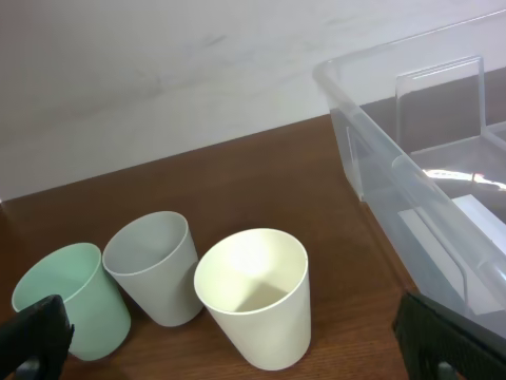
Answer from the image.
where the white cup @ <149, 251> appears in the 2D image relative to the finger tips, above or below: Above.
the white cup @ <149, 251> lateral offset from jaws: 3.3 in to the left.
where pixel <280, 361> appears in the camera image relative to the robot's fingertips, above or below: Below.
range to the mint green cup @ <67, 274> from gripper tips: 11.2 in.
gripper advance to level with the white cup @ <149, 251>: 7.9 in.
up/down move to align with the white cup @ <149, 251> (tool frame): 5.0 in down.
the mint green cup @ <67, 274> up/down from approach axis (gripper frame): 5.6 in down.
